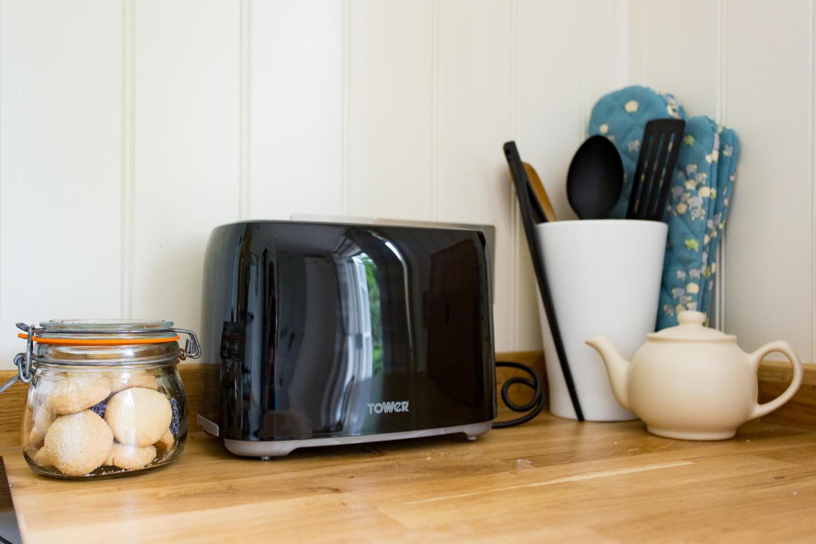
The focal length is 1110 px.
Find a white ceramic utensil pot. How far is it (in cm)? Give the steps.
Location: (597, 304)
Edges: (576, 418), (612, 219)
Size in the image = sqrt((612 - 576)**2 + (418 - 219)**2) = 202 px
Real size ~ 20.4 cm
Depth = focal length * real size / size in the image = 1110 * 20.4 / 202 = 112.1 cm
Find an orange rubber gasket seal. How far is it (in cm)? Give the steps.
Location: (97, 340)
Edges: (17, 336), (175, 340)
Size in the image = sqrt((175 - 17)**2 + (340 - 336)**2) = 158 px
Real size ~ 12.3 cm
Depth = focal length * real size / size in the image = 1110 * 12.3 / 158 = 86.4 cm
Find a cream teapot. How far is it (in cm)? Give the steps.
Location: (692, 380)
Edges: (608, 371), (797, 388)
Size in the image = sqrt((797 - 608)**2 + (388 - 371)**2) = 190 px
Real size ~ 17.4 cm
Depth = focal length * real size / size in the image = 1110 * 17.4 / 190 = 101.7 cm
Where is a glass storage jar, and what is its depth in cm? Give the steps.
Location: (103, 396)
Edges: (23, 422), (199, 355)
Size in the image = sqrt((199 - 23)**2 + (422 - 355)**2) = 188 px
Real size ~ 14.6 cm
Depth = focal length * real size / size in the image = 1110 * 14.6 / 188 = 86.2 cm
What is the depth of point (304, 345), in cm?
92.4
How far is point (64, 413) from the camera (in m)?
0.840
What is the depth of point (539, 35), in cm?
125.6
